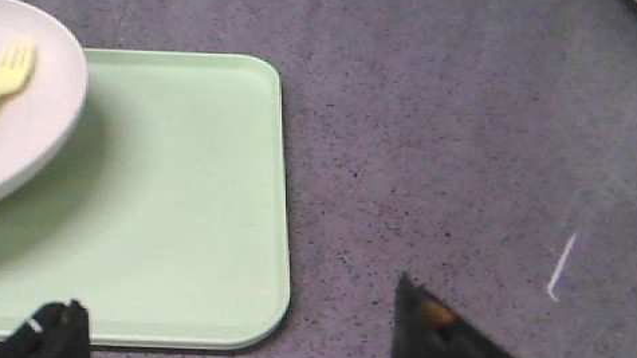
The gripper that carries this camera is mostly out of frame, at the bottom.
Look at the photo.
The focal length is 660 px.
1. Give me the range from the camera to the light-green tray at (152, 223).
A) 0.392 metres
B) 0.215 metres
A
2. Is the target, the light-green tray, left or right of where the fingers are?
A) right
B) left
B
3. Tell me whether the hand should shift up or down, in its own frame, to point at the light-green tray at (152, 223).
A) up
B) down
B
